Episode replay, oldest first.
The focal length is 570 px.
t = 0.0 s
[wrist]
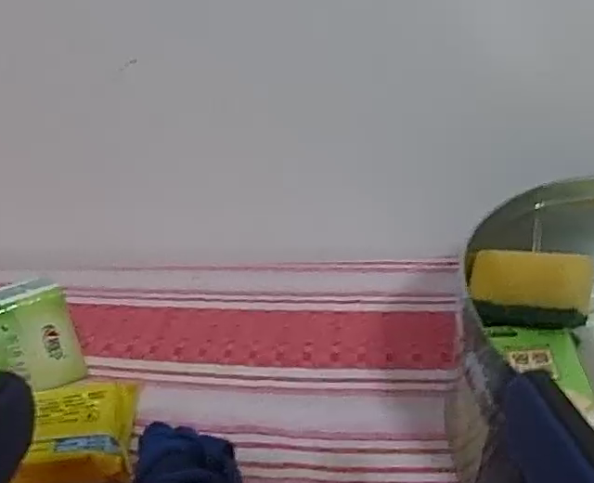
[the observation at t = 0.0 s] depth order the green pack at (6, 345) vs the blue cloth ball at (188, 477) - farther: green pack
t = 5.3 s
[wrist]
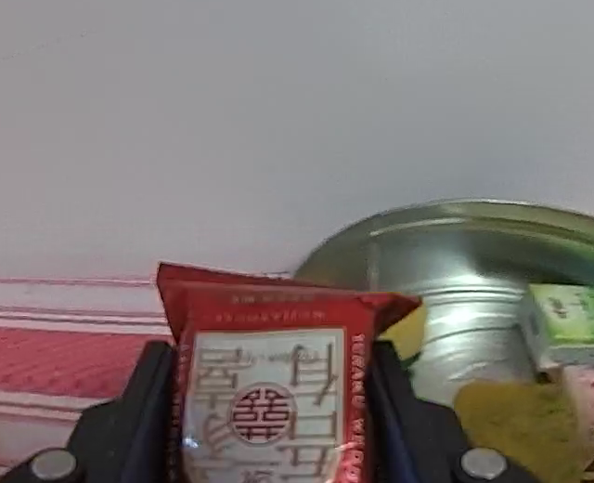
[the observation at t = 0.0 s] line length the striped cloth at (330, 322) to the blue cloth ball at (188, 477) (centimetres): 15.1
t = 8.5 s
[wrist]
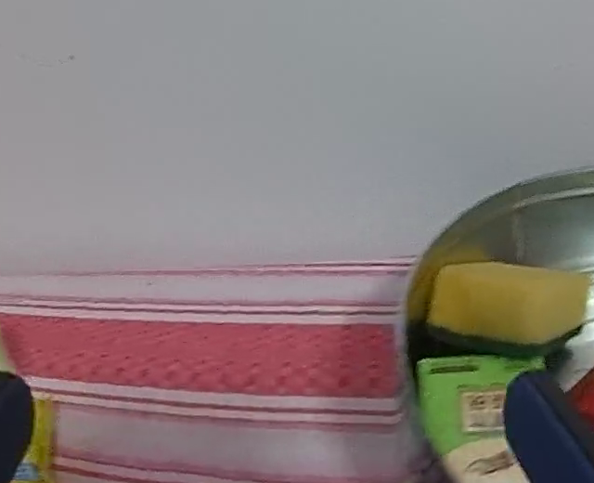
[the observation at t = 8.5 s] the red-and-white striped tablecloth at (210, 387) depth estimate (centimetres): 26.7
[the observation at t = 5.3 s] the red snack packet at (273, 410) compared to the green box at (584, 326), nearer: red snack packet
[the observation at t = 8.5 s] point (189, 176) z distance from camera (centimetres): 33.0
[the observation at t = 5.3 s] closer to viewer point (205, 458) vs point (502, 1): point (205, 458)
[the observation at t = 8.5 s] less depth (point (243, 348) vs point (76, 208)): point (243, 348)
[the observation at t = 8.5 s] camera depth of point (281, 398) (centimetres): 25.6
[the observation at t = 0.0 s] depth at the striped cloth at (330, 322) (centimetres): 32.5
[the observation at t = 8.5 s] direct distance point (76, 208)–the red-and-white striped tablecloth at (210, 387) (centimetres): 15.8
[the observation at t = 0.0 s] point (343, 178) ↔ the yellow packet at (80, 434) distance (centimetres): 22.2
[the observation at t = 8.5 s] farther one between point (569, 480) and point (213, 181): point (213, 181)
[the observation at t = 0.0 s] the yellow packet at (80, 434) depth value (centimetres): 21.2
